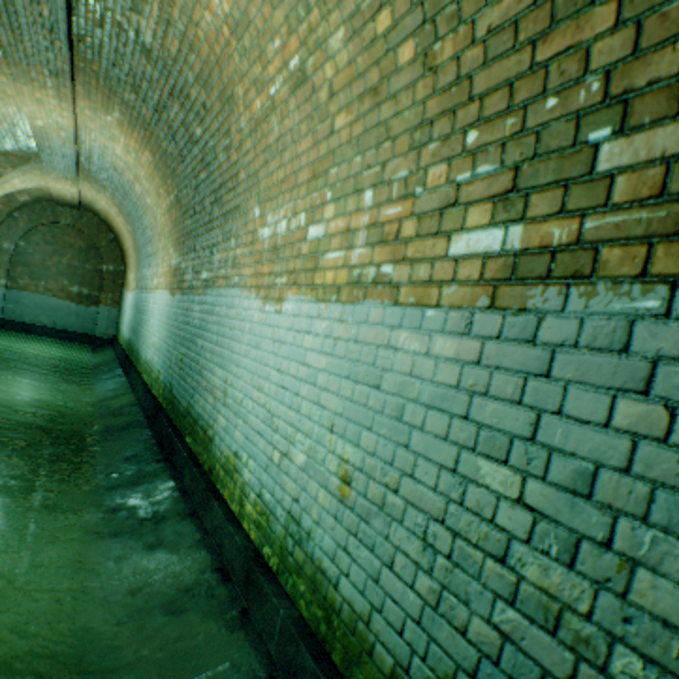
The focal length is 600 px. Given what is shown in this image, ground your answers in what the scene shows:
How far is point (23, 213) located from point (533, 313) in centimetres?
2102

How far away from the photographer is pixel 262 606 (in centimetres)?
313

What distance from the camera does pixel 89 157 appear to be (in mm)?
12125

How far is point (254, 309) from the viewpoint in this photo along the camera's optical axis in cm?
466

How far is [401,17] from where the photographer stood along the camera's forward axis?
275 cm

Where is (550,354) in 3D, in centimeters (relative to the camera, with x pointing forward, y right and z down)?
(182, 58, 5)

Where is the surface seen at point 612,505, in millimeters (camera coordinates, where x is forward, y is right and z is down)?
(1540, 639, 406)

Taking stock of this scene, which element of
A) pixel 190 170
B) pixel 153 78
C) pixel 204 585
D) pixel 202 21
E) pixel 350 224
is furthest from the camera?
pixel 190 170

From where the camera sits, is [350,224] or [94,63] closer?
[350,224]

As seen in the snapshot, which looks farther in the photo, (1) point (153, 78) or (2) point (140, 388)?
(2) point (140, 388)

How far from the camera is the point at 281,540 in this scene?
3349 mm

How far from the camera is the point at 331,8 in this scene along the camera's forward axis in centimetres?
326

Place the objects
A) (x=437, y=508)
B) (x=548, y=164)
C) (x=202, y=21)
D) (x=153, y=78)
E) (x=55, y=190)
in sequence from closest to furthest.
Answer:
(x=548, y=164)
(x=437, y=508)
(x=202, y=21)
(x=153, y=78)
(x=55, y=190)

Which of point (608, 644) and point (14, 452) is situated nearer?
point (608, 644)

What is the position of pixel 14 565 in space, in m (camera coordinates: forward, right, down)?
(3.75, -2.25, 1.57)

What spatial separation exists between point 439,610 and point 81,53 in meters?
7.47

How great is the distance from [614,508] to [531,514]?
10.5 inches

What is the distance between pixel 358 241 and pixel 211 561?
7.53 ft

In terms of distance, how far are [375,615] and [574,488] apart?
1.09 m

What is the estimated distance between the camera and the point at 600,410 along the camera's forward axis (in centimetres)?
163

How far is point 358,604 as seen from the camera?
247 centimetres

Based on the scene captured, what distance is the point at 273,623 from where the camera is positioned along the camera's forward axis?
2.95 metres

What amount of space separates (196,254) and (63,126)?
4748 mm
